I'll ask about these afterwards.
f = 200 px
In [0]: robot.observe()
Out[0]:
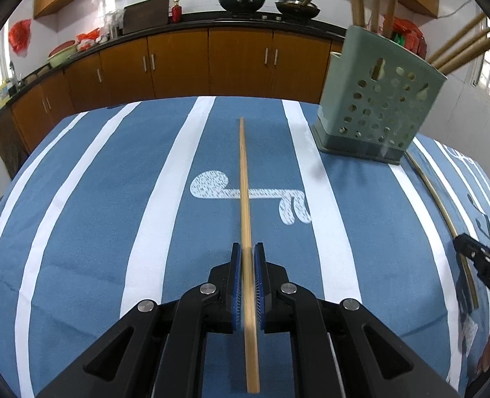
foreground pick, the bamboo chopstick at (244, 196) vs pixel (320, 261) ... Pixel (320, 261).
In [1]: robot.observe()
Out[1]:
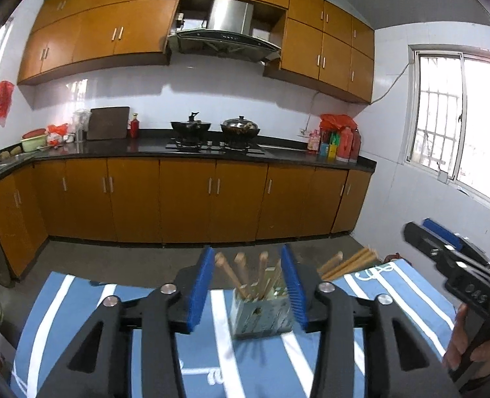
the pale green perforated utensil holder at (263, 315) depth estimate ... 30 cm.
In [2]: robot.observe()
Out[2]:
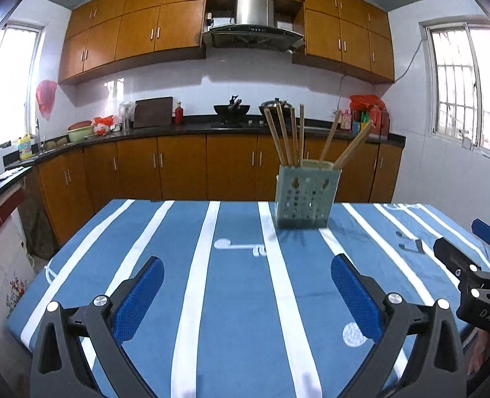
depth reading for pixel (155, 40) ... 119 cm.
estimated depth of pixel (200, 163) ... 149 cm.
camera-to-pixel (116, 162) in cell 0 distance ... 18 cm.
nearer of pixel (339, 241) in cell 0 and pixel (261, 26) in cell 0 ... Pixel (339, 241) in cell 0.
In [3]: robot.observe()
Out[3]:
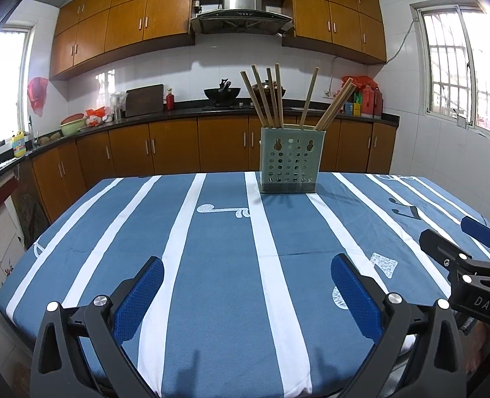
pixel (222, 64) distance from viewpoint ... 166 cm.
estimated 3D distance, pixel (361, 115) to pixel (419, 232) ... 194 cm.
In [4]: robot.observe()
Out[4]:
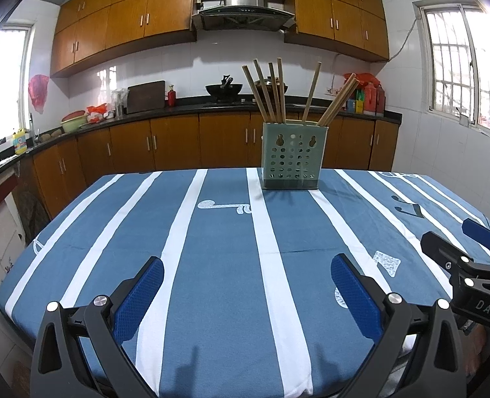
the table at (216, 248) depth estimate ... 27 cm.
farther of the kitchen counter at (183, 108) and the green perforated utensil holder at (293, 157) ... The kitchen counter.
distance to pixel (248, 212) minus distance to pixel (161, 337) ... 21 cm.
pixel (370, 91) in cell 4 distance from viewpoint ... 152 cm.
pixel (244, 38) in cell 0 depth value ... 90 cm.
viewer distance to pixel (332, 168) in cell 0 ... 19 cm.
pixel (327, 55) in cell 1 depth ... 137 cm.
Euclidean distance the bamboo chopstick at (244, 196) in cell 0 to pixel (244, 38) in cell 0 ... 120 cm.
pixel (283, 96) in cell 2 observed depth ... 185 cm.
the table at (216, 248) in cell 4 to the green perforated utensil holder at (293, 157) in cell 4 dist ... 24 cm.
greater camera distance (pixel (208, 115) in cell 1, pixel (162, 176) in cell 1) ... Pixel (208, 115) in cell 1.
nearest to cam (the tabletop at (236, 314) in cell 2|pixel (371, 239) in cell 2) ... The tabletop at (236, 314) in cell 2.
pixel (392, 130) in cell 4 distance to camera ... 154 cm.
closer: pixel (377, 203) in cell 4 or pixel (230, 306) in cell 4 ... Pixel (230, 306) in cell 4.
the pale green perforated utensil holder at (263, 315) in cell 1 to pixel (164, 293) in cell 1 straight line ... 28 cm.
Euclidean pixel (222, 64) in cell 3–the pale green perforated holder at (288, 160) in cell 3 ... 179 cm.
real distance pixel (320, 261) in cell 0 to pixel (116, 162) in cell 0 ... 22 cm.
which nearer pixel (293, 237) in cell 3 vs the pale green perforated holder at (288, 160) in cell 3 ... Pixel (293, 237) in cell 3.
